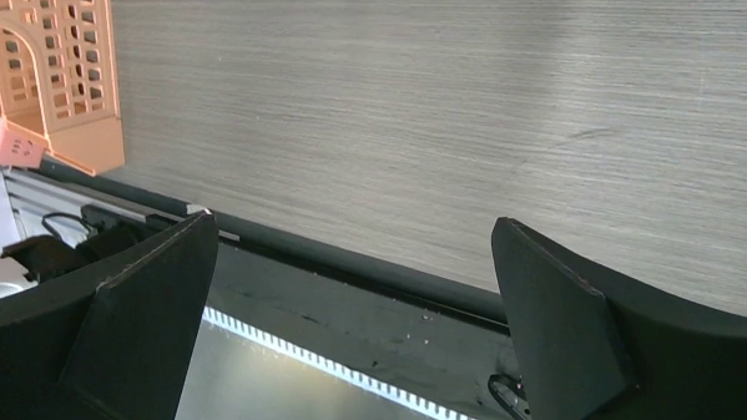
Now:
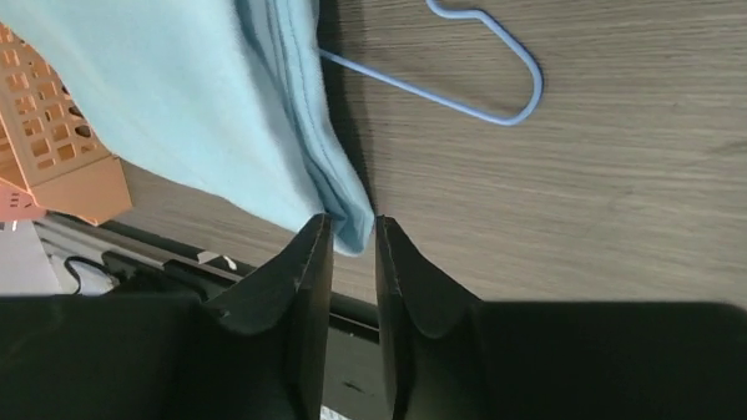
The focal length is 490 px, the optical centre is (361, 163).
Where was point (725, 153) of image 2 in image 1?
[580, 138]
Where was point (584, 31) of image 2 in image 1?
[505, 54]
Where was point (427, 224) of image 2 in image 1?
[387, 182]
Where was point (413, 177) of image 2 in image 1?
[382, 145]
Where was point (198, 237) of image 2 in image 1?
[187, 191]
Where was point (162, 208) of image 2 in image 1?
[156, 165]
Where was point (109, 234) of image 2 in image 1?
[88, 191]
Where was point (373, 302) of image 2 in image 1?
[337, 245]
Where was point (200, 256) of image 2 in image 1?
[188, 207]
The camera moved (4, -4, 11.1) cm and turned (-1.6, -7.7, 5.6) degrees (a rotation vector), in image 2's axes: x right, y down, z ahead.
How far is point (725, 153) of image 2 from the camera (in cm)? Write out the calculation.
Match in image 1: (580, 138)
Lens distortion: small
With the camera's turn undone = (580, 138) rotated by (1.6, 7.7, -5.6) degrees = (661, 96)
Shift in x = 661 − 725 = -64 px
Pixels from centre = 661 − 361 = 300 px
Depth = (focal length × move right − pixels from centre × move ahead) ÷ shift = (490 × 4 − 300 × 11.1) ÷ (-64) = (1960 − 3330) ÷ (-64) = -1370 ÷ (-64) = 21.4 cm
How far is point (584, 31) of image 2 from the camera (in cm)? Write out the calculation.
Match in image 1: (505, 54)
Lens distortion: small
With the camera's turn undone = (505, 54) rotated by (1.6, 7.7, -5.6) degrees = (568, 16)
Shift in x = 568 − 584 = -16 px
Pixels from centre = 568 − 361 = 207 px
Depth = (focal length × move right − pixels from centre × move ahead) ÷ shift = (490 × 4 − 207 × 11.1) ÷ (-16) = (1960 − 2297.7) ÷ (-16) = -337.7 ÷ (-16) = 21.1 cm
